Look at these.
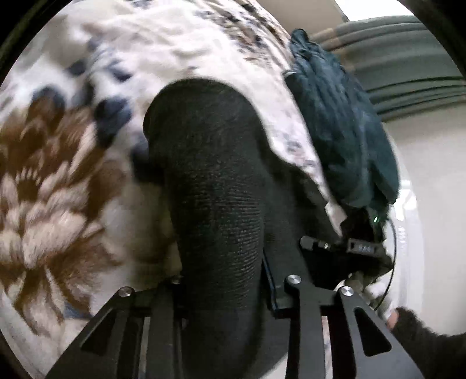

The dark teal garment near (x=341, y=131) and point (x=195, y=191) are 48.9 cm apart.
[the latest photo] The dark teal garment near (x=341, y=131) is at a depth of 40.1 cm.
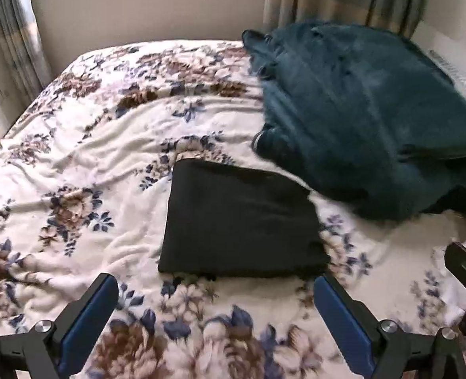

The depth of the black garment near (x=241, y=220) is 43.9 cm.
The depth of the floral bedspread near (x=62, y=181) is 48.6 cm.
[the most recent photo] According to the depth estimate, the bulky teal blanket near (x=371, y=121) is 48.1 cm from the camera.
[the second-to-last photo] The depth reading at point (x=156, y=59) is 12.4 cm.
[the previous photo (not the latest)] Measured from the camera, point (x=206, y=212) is 6.7 cm away.
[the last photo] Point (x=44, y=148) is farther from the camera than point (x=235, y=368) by 24.9 cm.
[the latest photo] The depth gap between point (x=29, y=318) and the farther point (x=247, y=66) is 54.3 cm.
